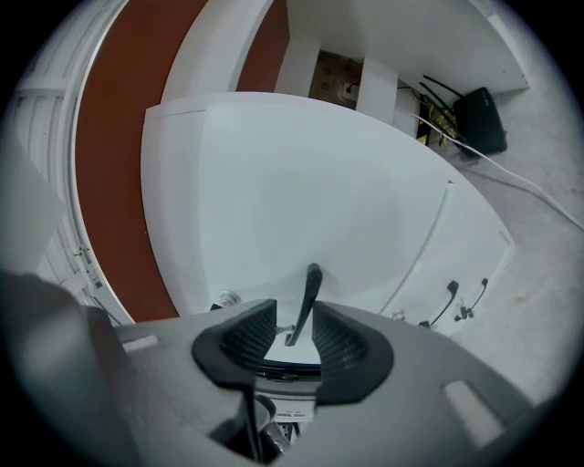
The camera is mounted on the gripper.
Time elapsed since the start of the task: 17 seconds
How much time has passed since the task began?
17 seconds
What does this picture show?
It shows a black-fingered gripper in front of a large white surface, seen through a fisheye lens, with reddish-brown panels and a black device with a cable around it.
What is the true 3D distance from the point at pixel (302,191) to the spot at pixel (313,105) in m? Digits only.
0.052
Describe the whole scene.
A wide fisheye view shows a gripper with two black, ridged fingers in front of a large, smooth white surface. Reddish-brown panels run along the left, and a black box-shaped device with thin black prongs and a white cable sits at the upper right. A slim dark object is near the fingertips, and some small dark and metallic items are near the bottom and right of the white surface.
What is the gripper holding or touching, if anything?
Possibly a slim dark object between its fingertips; contact is unclear
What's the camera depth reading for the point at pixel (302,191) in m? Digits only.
0.081
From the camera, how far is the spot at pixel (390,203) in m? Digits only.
0.080
